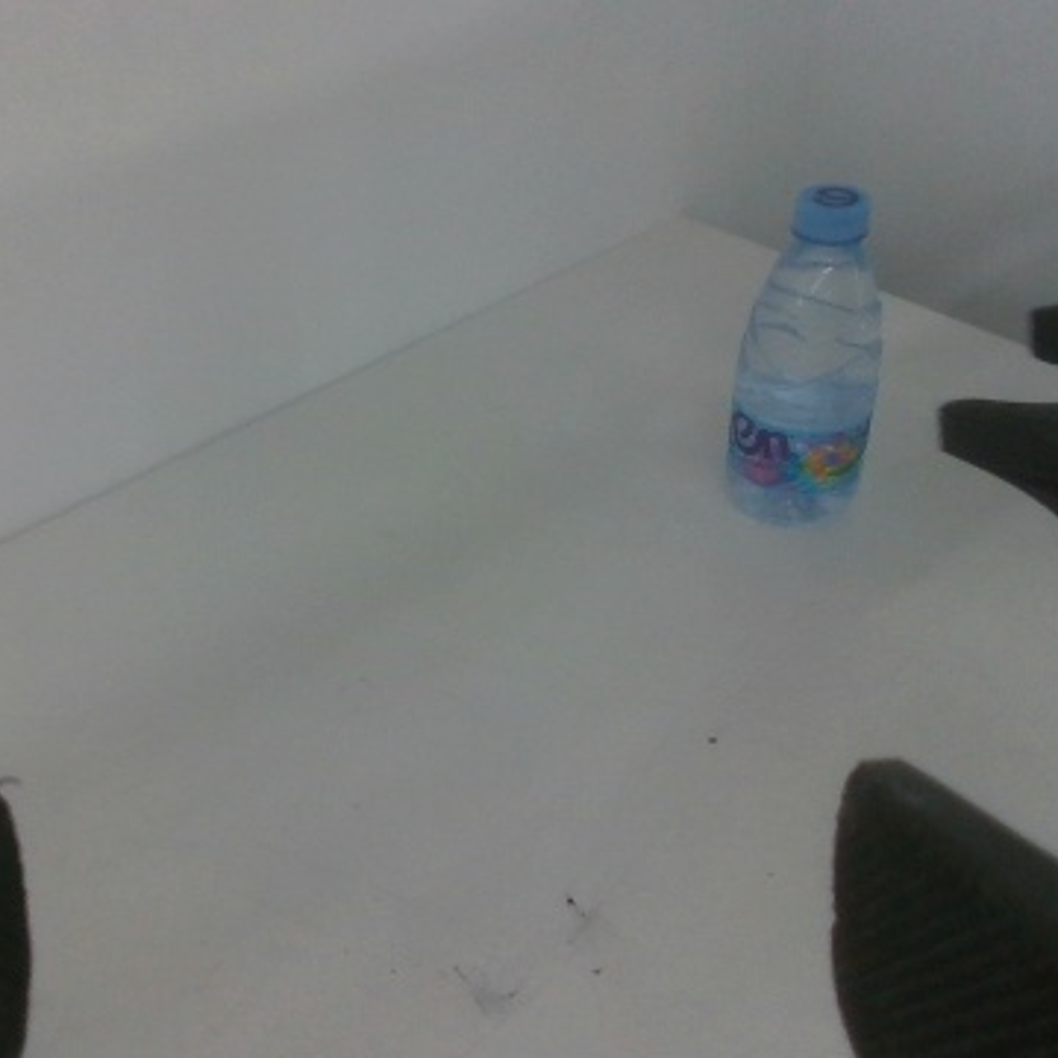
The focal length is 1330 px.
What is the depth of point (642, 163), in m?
0.901
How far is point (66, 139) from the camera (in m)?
0.629
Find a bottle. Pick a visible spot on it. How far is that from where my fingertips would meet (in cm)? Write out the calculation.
Where the fingertips would meet: at (434, 877), depth ≈ 11.9 cm
Bottle: at (800, 371), depth ≈ 59.4 cm
Ahead = object depth - fingertip depth = 59.4 - 11.9 = 47.5 cm
Right of the fingertips ≈ 17.9 cm
Down from the fingertips ≈ -10.2 cm
Total distance = √(ahead² + right² + down²) = √(47.5² + 17.9² + (-10.2)²) = 51.8 cm
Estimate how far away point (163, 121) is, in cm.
65.7
